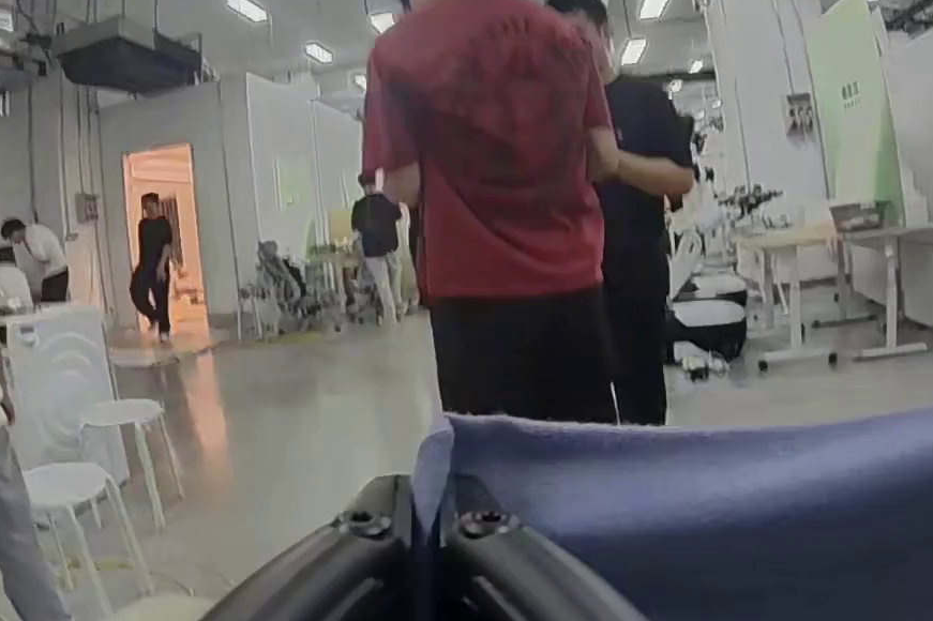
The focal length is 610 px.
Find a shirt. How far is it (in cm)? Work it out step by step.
Position in the image: (486, 91)
Opposite edges: (363, 140), (588, 140)
Size in pixels = 588 - 363 = 225 px
Actual size ≈ 41.3 cm
Depth = focal length × actual size / size in pixels = 610 × 41.3 / 225 = 112.0 cm
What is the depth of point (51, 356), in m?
2.057
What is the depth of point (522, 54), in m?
1.039
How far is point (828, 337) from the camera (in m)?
3.334
